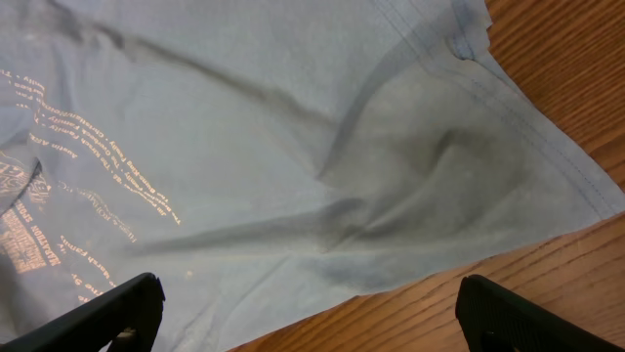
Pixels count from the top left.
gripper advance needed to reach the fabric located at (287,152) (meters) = 0.15
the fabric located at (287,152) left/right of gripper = left
